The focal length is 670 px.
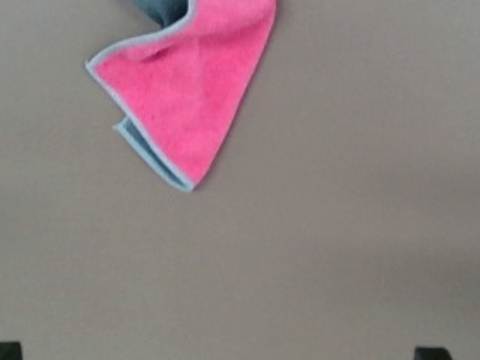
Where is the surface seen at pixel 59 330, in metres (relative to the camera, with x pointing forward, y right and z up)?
(0.611, -0.160, -0.132)

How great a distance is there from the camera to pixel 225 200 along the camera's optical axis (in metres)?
0.57

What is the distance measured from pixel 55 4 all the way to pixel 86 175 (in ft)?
0.48

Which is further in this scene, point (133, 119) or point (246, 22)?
point (133, 119)

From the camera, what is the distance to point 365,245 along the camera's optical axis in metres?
0.57

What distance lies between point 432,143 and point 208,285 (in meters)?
0.23

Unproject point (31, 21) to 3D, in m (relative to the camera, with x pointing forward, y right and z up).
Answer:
(0.542, -0.171, 0.131)

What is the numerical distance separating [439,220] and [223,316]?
206mm

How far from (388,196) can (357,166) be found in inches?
1.45

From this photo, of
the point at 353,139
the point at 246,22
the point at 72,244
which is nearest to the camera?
the point at 246,22

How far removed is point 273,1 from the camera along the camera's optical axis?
520 mm

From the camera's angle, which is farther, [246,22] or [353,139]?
[353,139]

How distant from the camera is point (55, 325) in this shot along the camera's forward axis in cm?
61.0

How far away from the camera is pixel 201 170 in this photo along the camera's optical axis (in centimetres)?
56.1

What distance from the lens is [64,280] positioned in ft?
1.96

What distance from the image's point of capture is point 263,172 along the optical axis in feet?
1.85

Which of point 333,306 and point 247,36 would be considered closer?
point 247,36

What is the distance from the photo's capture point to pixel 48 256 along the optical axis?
1.947 ft

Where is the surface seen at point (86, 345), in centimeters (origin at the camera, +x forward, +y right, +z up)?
(61.3, -13.6, -14.7)

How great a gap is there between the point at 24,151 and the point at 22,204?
0.05 meters

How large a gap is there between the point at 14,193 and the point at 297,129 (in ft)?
0.81

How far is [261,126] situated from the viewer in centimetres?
55.5

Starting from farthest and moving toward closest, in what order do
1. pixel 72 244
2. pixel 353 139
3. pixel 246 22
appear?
pixel 72 244 → pixel 353 139 → pixel 246 22
